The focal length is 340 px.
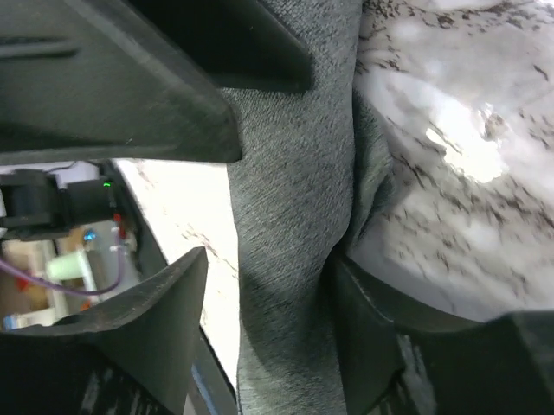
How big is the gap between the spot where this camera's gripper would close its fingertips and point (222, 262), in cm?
11.3

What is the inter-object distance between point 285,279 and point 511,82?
8.6cm

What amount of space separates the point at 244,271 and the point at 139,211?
33.8cm

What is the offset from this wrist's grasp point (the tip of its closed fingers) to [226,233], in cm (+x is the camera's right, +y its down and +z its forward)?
(-3.1, -0.3, 8.9)

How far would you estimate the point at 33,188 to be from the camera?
41.2 centimetres

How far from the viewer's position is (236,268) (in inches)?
9.36

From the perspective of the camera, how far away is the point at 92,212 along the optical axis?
0.465 metres

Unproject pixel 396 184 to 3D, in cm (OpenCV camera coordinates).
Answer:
(4.2, -0.9, 12.0)

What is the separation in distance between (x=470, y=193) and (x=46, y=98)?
114 millimetres

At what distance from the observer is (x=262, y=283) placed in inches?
4.68

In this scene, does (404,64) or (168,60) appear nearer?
(168,60)

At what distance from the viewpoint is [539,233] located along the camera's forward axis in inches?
3.48

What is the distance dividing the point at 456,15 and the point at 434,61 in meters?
0.013

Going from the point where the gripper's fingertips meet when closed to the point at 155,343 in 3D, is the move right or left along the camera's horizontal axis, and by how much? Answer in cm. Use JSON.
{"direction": "left", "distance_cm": 2.8}

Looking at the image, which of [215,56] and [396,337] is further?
[215,56]

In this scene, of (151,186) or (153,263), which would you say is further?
(153,263)

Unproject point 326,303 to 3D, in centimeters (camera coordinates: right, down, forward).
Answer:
(1.9, 3.7, 13.4)

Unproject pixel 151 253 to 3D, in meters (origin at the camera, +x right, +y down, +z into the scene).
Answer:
(-0.157, 0.055, 0.415)

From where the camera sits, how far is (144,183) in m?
0.381

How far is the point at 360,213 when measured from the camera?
0.412ft

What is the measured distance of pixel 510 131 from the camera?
8.9 cm

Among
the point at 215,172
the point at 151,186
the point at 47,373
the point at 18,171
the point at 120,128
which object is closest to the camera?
the point at 47,373

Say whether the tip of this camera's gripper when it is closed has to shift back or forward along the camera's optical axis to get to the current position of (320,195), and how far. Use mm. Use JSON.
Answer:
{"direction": "back", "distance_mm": 36}

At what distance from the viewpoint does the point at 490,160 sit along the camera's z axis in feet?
0.309

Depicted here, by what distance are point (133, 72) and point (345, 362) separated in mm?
109

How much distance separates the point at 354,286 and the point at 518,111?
0.064 m

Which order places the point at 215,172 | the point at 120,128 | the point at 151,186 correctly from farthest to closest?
the point at 151,186
the point at 215,172
the point at 120,128
